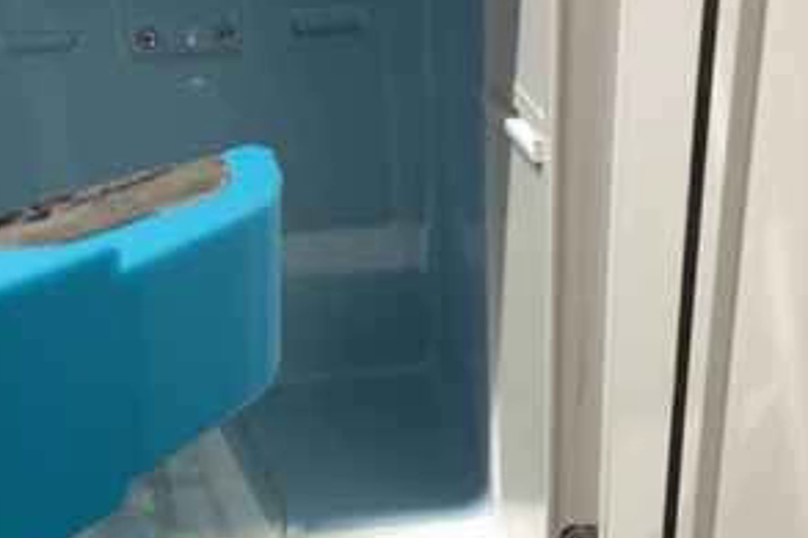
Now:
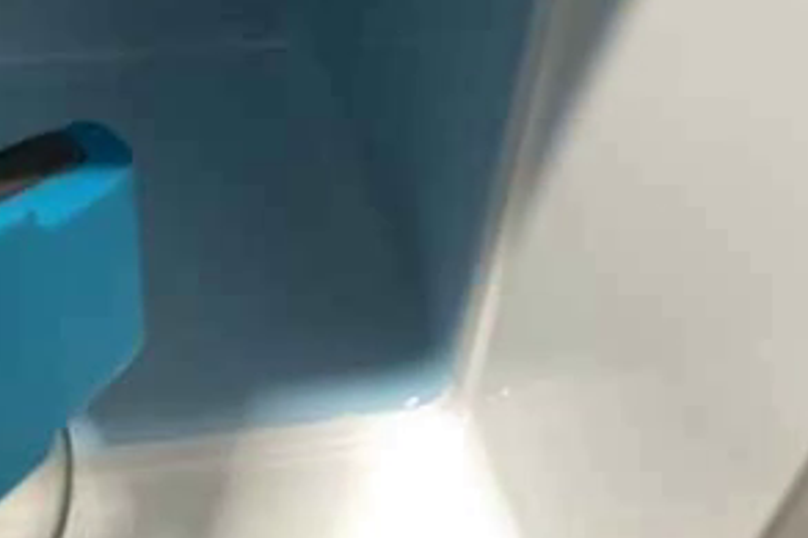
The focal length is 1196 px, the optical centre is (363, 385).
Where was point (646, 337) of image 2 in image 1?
[527, 410]
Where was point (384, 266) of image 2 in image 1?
[465, 458]
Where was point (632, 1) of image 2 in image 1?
[508, 272]
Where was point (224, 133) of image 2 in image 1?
[383, 404]
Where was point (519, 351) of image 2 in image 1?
[506, 460]
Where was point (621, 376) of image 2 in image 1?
[525, 436]
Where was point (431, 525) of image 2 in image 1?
out of view
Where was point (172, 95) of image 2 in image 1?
[357, 389]
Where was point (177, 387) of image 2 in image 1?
[343, 510]
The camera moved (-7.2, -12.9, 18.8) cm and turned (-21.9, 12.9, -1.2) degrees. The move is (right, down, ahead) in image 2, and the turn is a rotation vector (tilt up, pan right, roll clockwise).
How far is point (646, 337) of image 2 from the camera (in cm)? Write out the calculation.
In image 1: (527, 410)
Lens distortion: small
With the camera's turn undone = (527, 410) rotated by (21.9, -12.9, 1.2) degrees = (259, -67)
Shift in y = -67 - 337 = -404 px
Pixels from centre = -67 - 385 = -452 px
Depth = (focal length * move down - pixels from centre * move ahead) / shift = (1196 * (-12.9) - (-452) * 18.8) / (-404) = (-15428.4 - (-8497.6)) / (-404) = -6930.8 / (-404) = 17.2 cm
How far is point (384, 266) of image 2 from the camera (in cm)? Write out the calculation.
In image 1: (465, 458)
Lens distortion: small
With the camera's turn undone = (465, 458) rotated by (21.9, -12.9, 1.2) degrees = (193, -17)
Shift in y = -17 - 266 = -283 px
Pixels from centre = -17 - 385 = -402 px
Depth = (focal length * move down - pixels from centre * move ahead) / shift = (1196 * (-12.9) - (-402) * 18.8) / (-283) = (-15428.4 - (-7557.6)) / (-283) = -7870.8 / (-283) = 27.8 cm
